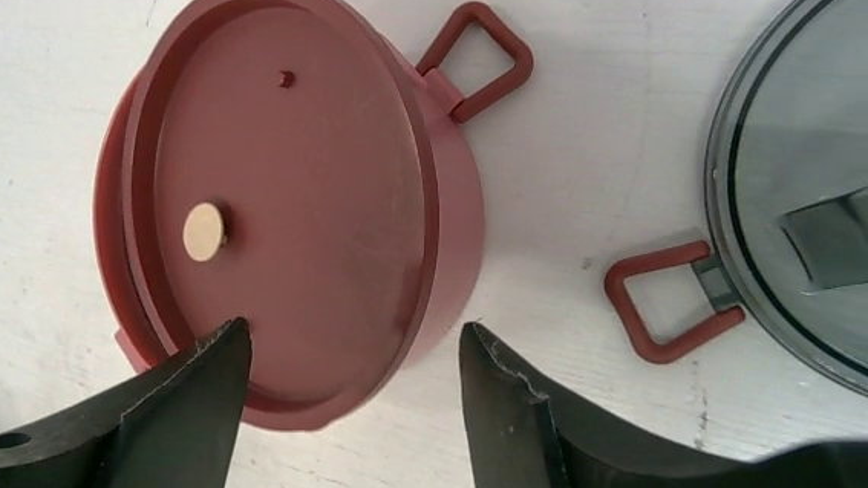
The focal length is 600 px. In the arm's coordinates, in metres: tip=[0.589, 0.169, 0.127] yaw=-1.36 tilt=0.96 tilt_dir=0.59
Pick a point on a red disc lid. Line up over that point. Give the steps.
Red disc lid: pixel (280, 199)
Where the gripper would land: (406, 323)
Offset right in the image ≈ -0.048 m
Offset up in the image ≈ 0.038 m
Image right, in the arm's axes = (cos(yaw), sin(yaw)) = (cos(-1.36), sin(-1.36)) = (0.209, -0.978)
Image up, in the arm's axes = (-sin(yaw), cos(yaw)) = (0.978, 0.209)
Move = offset right · image right + offset up · image up = -0.048 · (0.209, -0.978) + 0.038 · (0.978, 0.209) = (0.027, 0.055) m
Goal = tip + move = (0.589, 0.169) + (0.027, 0.055) = (0.616, 0.224) m
Length of the move = √(0.027² + 0.055²) = 0.061 m
Lined up already (within 0.02 m)? 0.061 ≥ 0.02, so no
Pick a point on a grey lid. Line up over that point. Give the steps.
Grey lid: pixel (787, 144)
Where the gripper would land: (406, 323)
Offset right in the image ≈ 0.100 m
Offset up in the image ≈ 0.054 m
Image right, in the arm's axes = (cos(yaw), sin(yaw)) = (cos(-1.36), sin(-1.36)) = (0.209, -0.978)
Image up, in the arm's axes = (-sin(yaw), cos(yaw)) = (0.978, 0.209)
Move = offset right · image right + offset up · image up = 0.100 · (0.209, -0.978) + 0.054 · (0.978, 0.209) = (0.074, -0.087) m
Goal = tip + move = (0.589, 0.169) + (0.074, -0.087) = (0.663, 0.082) m
Length of the move = √(0.074² + (-0.087)²) = 0.114 m
Lined up already (within 0.02 m)? 0.114 ≥ 0.02, so no
